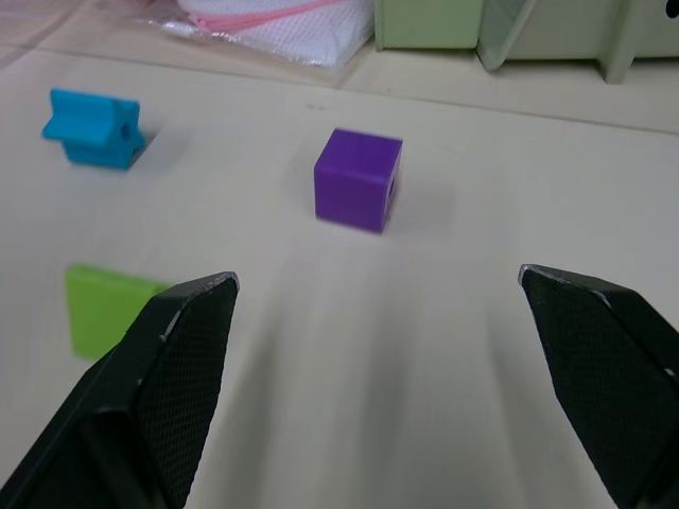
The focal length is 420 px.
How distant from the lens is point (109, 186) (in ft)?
0.625

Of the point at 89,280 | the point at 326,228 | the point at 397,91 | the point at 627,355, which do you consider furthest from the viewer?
the point at 397,91

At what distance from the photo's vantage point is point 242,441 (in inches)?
4.60

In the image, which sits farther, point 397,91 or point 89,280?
point 397,91

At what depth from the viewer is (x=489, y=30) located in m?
0.259

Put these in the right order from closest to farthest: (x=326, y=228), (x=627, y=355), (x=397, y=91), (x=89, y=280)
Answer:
(x=627, y=355) < (x=89, y=280) < (x=326, y=228) < (x=397, y=91)

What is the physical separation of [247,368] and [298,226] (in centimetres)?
6.5

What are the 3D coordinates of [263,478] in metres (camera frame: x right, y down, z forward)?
(-0.020, 0.061, 0.111)

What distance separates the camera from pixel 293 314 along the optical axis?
0.146 metres

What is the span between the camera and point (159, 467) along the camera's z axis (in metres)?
0.061

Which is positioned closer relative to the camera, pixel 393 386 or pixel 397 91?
pixel 393 386

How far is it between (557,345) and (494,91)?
20.6 centimetres

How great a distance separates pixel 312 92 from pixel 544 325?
0.202 m

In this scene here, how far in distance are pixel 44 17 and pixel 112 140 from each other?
0.671ft

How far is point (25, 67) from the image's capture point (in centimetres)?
27.0

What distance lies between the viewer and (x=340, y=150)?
6.53 inches

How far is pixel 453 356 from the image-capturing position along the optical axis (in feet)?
0.442

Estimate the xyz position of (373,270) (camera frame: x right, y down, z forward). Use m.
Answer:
(0.013, 0.007, 0.159)

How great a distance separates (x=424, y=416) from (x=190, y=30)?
29.2 centimetres

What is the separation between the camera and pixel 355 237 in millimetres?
171

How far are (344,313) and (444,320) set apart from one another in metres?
0.035

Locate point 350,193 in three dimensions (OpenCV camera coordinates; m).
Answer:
(0.004, -0.023, 0.165)

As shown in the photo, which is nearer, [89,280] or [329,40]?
[89,280]
